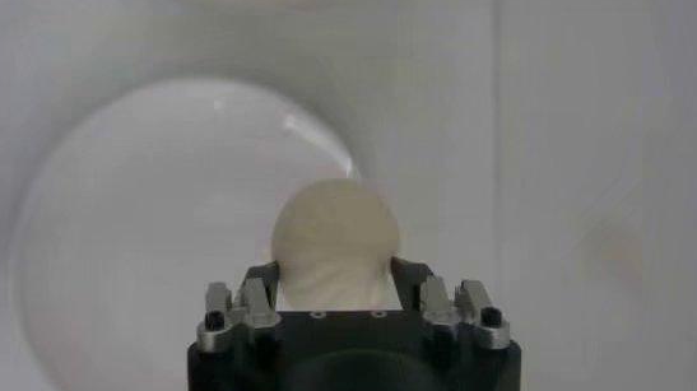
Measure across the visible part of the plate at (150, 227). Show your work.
True span ≈ 28.7 cm
Edges: (50, 371), (259, 88)
Span in the image = √((259 - 50)² + (371 - 88)²) = 352 px
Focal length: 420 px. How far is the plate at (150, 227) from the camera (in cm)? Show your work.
Depth = focal length × true span / span in the image = 420 × 28.7 / 352 = 34.2 cm
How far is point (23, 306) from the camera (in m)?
0.32
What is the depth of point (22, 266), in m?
0.32
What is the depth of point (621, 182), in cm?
38.8
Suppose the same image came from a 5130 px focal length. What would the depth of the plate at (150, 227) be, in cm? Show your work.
Depth = focal length × true span / span in the image = 5130 × 28.7 / 352 = 418.3 cm
